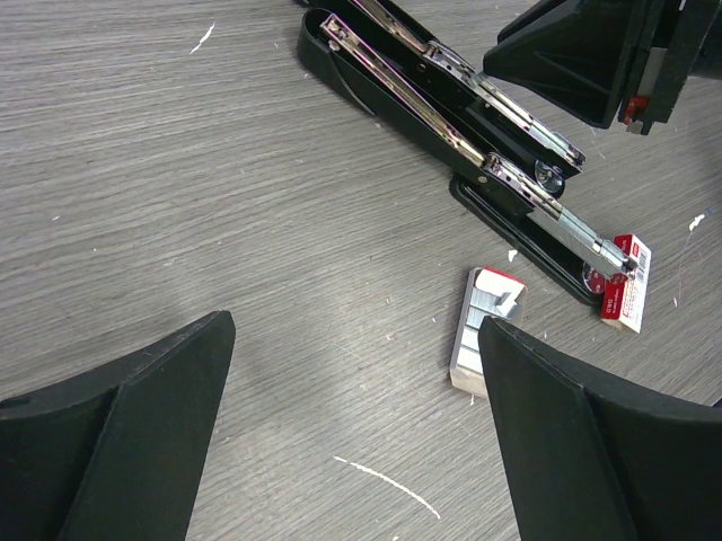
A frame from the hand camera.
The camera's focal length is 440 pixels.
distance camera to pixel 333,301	10.1 in.
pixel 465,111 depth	11.8 in.
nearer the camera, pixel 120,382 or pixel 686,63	Pixel 120,382.
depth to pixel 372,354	10.3 in.
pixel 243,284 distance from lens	9.3 in.
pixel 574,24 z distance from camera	7.9 in.
